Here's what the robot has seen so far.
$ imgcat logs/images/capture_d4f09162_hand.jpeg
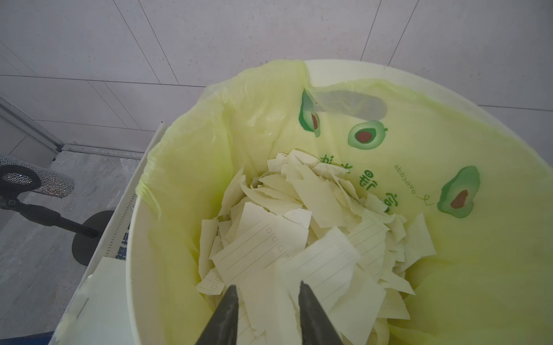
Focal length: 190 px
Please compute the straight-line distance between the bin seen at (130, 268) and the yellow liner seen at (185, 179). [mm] 72
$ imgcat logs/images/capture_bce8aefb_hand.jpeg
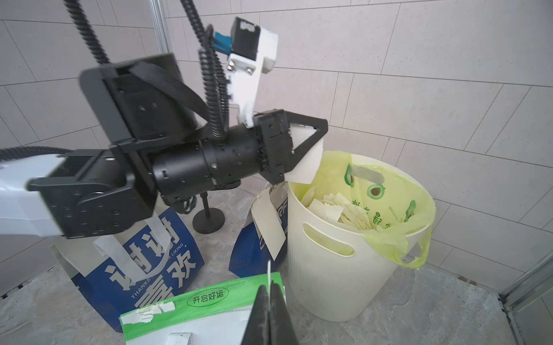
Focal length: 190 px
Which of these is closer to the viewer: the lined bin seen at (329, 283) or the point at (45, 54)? lined bin seen at (329, 283)
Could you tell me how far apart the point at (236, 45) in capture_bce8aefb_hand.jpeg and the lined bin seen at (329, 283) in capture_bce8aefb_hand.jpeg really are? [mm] 393
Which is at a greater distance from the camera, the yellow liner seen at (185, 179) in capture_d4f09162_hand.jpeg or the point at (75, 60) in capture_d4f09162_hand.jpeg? point at (75, 60) in capture_d4f09162_hand.jpeg
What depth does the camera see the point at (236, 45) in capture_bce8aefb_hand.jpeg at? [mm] 178
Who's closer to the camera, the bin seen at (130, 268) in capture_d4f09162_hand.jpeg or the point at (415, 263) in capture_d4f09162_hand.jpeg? bin seen at (130, 268) in capture_d4f09162_hand.jpeg
